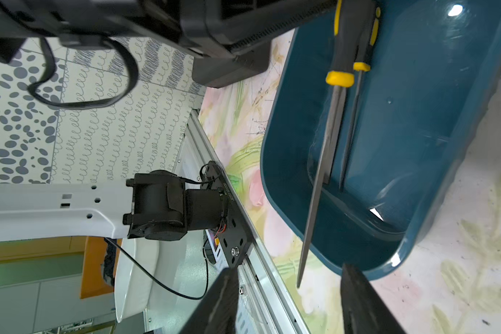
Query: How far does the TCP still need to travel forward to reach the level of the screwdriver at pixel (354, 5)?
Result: 6.9 centimetres.
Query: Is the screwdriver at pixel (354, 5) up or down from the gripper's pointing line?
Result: Up.
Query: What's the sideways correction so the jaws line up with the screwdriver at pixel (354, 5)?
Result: Right: 3.1 centimetres.
